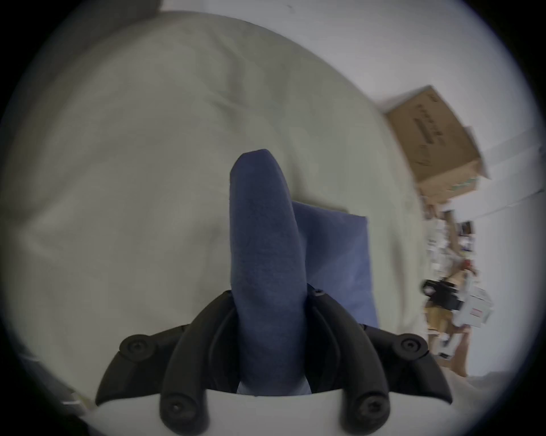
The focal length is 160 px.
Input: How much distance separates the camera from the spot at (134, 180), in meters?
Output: Somewhere near 0.106 m.
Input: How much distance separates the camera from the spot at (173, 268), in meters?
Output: Somewhere near 0.111 m.
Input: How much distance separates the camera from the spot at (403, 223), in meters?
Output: Somewhere near 0.369 m.
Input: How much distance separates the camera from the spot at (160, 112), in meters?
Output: Somewhere near 0.126 m.
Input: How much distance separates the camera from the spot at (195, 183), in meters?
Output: Somewhere near 0.135 m.
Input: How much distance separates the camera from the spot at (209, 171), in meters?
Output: Somewhere near 0.143 m.
